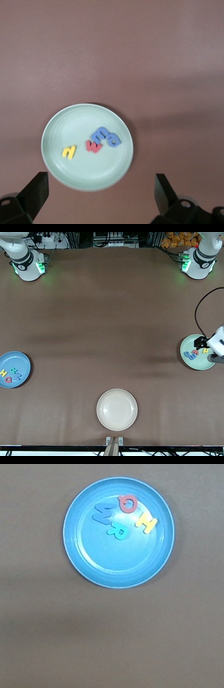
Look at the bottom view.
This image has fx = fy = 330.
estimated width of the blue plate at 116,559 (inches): 7.8
